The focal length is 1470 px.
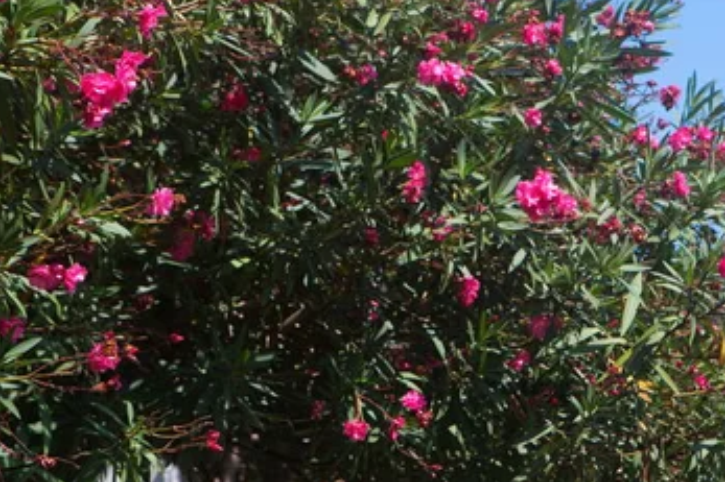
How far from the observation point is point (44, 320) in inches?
187

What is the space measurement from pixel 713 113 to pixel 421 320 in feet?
6.30

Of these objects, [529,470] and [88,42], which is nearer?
[88,42]

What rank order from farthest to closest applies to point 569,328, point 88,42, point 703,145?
point 703,145
point 569,328
point 88,42

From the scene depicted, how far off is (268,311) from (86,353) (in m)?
1.04

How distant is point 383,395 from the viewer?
5637 millimetres

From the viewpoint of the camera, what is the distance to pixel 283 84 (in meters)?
5.22

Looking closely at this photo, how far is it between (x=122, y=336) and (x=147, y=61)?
917 mm

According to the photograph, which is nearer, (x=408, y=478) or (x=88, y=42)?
(x=88, y=42)

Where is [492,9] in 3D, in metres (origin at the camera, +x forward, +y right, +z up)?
(5.69, 0.50, 0.90)

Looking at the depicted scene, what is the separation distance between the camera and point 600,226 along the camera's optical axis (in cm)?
566

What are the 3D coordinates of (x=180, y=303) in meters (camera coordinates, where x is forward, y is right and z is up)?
(5.57, -0.68, -0.24)

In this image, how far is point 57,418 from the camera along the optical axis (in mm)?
5138

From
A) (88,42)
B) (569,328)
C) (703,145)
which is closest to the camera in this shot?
(88,42)

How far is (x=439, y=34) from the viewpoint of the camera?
538 cm

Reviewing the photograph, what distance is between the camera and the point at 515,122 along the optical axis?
212 inches

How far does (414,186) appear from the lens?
5067 mm

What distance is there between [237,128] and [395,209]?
646 mm

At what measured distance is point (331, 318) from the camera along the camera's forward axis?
567cm

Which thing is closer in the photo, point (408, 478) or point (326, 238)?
point (326, 238)

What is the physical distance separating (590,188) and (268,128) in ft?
4.22

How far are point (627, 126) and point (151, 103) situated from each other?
206 cm

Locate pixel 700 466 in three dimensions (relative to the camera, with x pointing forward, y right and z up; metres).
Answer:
(5.59, 1.31, -0.87)
